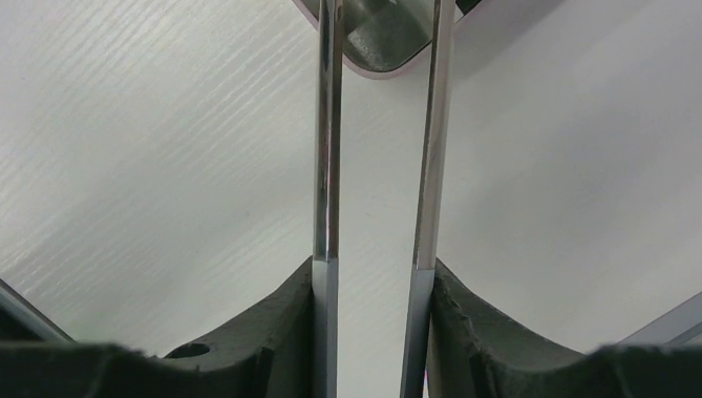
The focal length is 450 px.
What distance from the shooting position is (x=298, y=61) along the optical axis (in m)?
0.23

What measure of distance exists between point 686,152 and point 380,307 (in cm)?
18.8

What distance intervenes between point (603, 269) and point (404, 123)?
0.474 ft

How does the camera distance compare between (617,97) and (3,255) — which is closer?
(617,97)

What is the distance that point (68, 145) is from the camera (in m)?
0.25

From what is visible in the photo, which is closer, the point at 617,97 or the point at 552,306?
the point at 617,97

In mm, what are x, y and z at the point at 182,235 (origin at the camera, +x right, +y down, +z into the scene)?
(-94, 21, 260)

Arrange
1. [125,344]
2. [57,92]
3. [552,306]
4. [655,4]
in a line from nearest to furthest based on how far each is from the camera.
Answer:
[655,4] → [57,92] → [552,306] → [125,344]

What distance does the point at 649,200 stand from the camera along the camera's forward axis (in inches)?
9.44

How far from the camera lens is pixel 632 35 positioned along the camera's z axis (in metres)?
0.22

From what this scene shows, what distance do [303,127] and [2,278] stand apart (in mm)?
200

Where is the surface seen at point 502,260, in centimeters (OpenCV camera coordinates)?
(8.7, 3.6, 25.4)

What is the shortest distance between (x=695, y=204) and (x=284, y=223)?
0.23m

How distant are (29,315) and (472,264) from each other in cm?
26.6

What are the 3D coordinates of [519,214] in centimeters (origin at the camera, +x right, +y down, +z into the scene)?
(9.4, 0.9, 24.6)

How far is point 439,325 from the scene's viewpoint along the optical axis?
9.7cm

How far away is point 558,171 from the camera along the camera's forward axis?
0.24m

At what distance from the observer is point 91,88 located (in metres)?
0.24

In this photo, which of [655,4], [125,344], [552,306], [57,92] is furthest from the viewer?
[125,344]

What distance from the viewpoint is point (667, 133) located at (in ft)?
0.75

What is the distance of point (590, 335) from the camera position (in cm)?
26.6

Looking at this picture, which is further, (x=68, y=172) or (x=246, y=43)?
(x=68, y=172)

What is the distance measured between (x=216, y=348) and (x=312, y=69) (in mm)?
178
